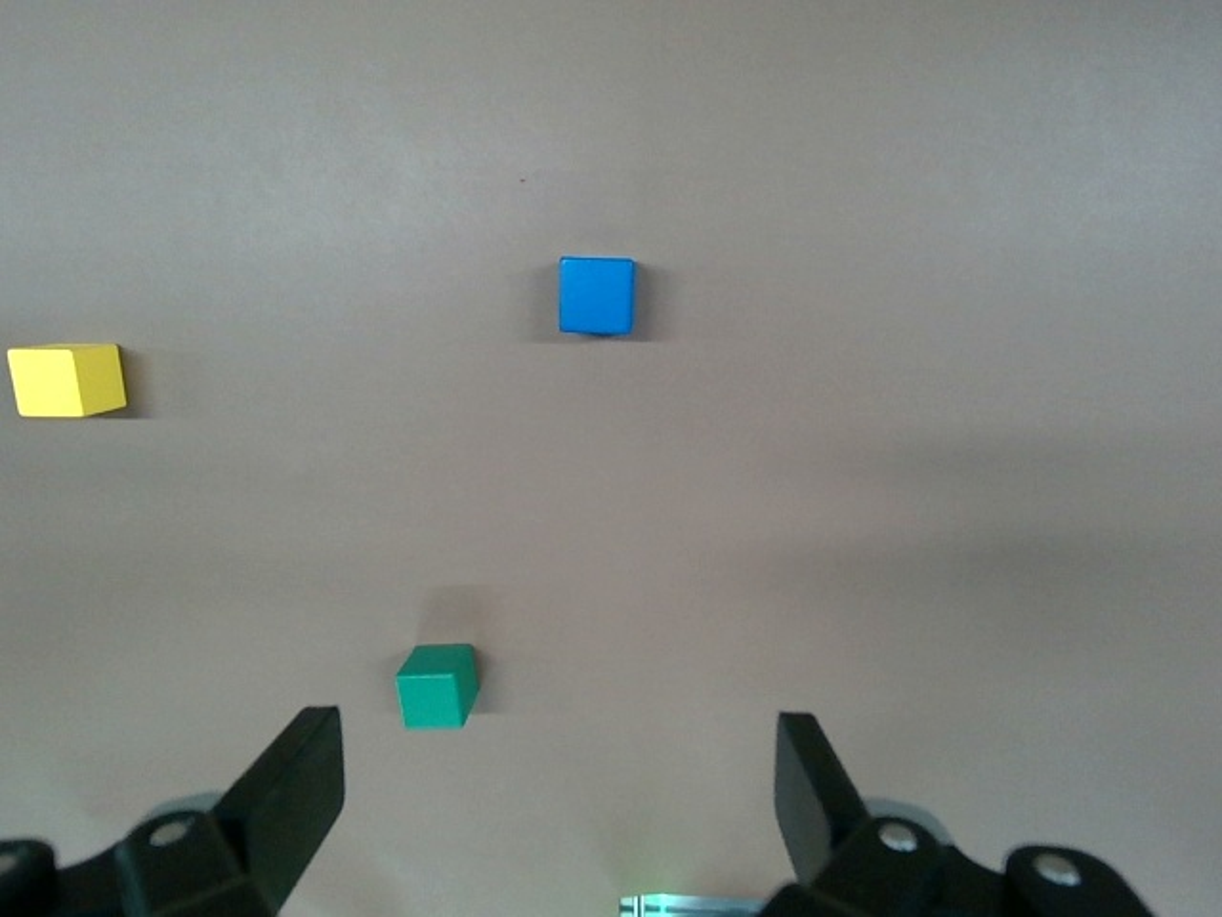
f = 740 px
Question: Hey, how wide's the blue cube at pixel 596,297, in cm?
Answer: For the blue cube at pixel 596,297, the width is 5.3 cm.

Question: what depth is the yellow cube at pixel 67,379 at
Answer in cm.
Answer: The distance from the camera to the yellow cube at pixel 67,379 is 53.1 cm.

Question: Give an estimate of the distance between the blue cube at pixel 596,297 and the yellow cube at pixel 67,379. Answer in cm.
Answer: distance from the blue cube at pixel 596,297 to the yellow cube at pixel 67,379 is roughly 39.0 cm

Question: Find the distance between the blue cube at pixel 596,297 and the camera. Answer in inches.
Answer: The range from the camera to the blue cube at pixel 596,297 is 19.6 in.

